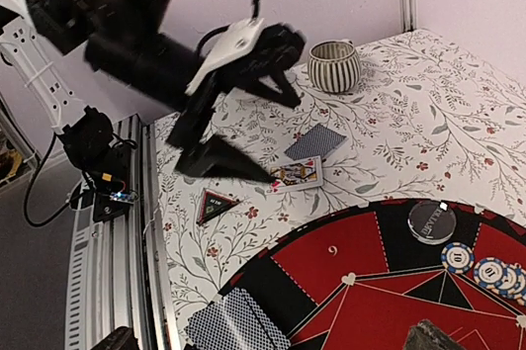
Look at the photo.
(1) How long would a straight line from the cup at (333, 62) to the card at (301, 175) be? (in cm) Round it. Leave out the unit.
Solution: 22
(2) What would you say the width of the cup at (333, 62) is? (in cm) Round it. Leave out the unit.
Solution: 10
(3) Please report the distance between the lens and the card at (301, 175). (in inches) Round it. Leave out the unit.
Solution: 19
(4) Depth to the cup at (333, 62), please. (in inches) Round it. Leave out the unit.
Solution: 22
